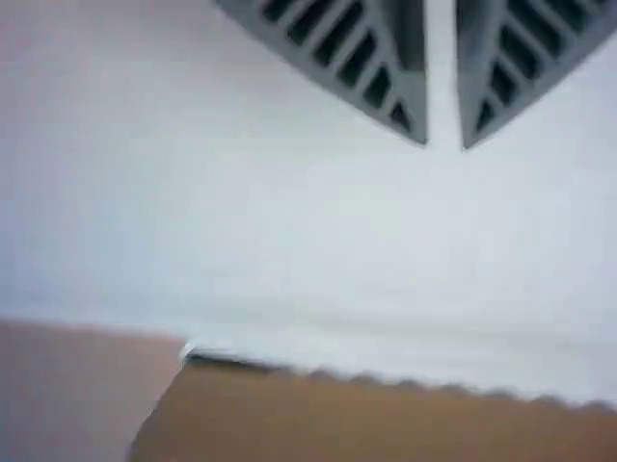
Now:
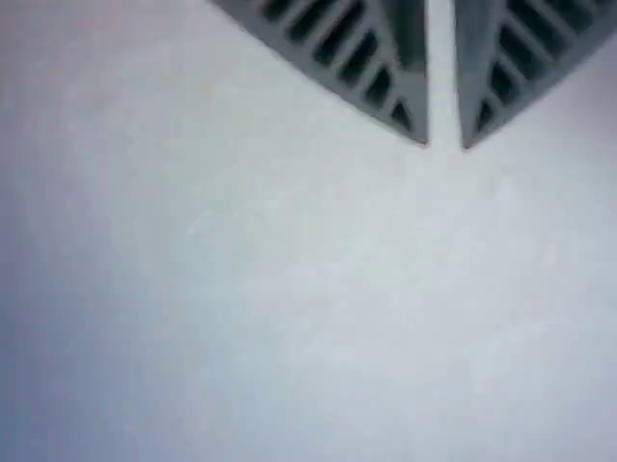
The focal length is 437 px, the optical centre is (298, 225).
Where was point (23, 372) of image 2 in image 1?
out of view
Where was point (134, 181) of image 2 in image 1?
[116, 237]
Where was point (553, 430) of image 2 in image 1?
out of view
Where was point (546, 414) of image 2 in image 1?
out of view
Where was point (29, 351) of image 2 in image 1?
out of view
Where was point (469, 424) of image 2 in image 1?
out of view
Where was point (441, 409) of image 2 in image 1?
out of view
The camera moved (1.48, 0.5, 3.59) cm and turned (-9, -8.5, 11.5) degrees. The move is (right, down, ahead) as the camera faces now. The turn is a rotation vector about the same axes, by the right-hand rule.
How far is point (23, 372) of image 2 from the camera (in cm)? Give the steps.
Same point in image 1: out of view, so can't triangulate
Estimated depth ≈ 15.7 cm
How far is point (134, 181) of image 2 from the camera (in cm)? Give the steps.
Same point in image 1: (116, 237)
Lens distortion: small
Without the rotation = (116, 237) rotated by (9, 8.5, -11.5) degrees = (187, 198)
Disparity in x = 187 − 134 = 53 px
Pixels from centre = 187 − 298 = -111 px
Depth = (focal length × move right − pixels from centre × move ahead) / disparity = (437 × 1.48 − (-111) × 3.59) / 53 = (646.76 − (-398.49)) / 53 = 1045.25 / 53 = 19.7 cm
